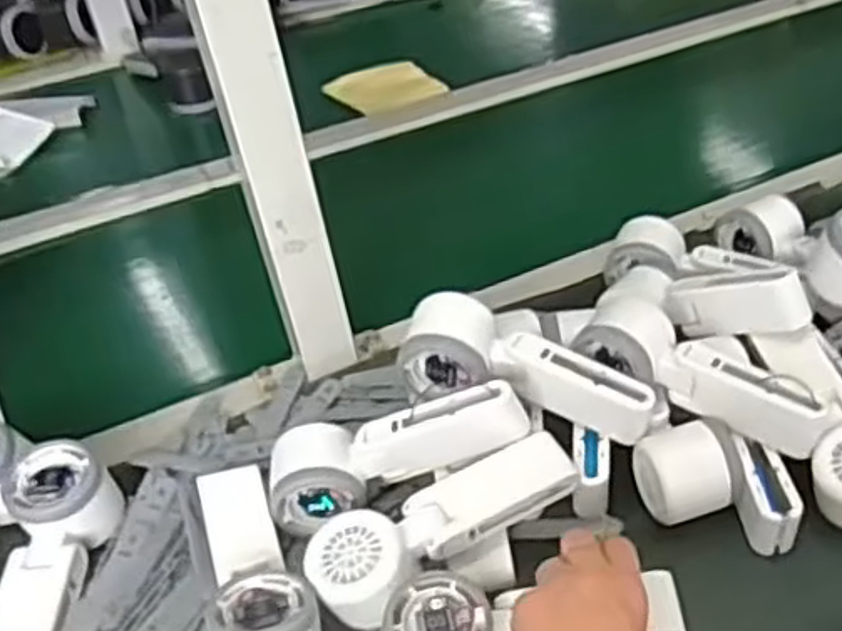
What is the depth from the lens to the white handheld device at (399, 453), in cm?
63.5
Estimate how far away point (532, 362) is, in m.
0.62
